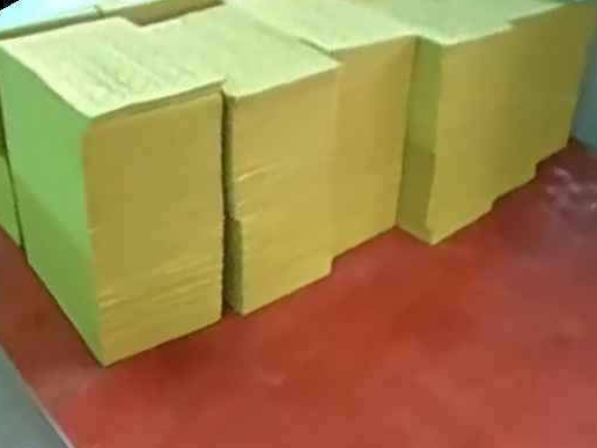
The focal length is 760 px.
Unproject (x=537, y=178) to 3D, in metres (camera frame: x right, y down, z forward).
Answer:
(0.266, -0.050, 0.853)

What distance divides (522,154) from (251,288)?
44.8cm

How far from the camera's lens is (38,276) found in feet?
2.259

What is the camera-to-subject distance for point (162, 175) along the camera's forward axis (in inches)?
22.60

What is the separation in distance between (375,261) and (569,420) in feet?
0.725

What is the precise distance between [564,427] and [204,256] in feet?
1.045

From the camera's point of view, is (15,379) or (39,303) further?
(39,303)

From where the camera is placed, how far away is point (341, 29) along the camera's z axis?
0.703 meters

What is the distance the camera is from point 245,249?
638 mm

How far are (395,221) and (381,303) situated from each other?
151 millimetres

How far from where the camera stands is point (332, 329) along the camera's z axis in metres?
0.641

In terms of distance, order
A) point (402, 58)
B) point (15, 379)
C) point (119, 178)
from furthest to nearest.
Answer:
1. point (402, 58)
2. point (119, 178)
3. point (15, 379)

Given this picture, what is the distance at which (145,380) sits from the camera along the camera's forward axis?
59.6cm

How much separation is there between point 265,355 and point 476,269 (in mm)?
250

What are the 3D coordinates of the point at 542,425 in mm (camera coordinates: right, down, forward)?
(192, 159, 599)

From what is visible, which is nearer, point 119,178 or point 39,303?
point 119,178

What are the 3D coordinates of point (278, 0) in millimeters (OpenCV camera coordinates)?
(-19, -210, 720)

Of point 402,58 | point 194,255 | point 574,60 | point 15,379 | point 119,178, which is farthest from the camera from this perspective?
point 574,60

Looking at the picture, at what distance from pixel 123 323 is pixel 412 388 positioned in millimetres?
235

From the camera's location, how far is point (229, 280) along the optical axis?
0.647 meters

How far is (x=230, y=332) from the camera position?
2.110ft

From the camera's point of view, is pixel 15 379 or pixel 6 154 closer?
pixel 15 379

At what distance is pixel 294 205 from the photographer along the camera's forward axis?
654 mm
